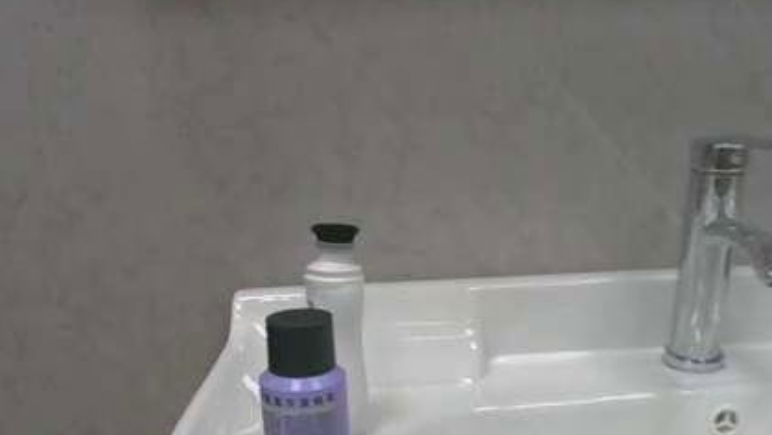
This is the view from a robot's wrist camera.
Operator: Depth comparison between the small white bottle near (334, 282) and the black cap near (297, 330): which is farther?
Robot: Probably the small white bottle.
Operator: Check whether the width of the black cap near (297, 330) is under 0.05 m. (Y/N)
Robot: Y.
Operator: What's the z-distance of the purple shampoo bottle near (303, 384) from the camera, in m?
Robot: The purple shampoo bottle near (303, 384) sits about 0.355 m away.
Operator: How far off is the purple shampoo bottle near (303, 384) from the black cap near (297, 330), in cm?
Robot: Straight line: 2.7 cm.
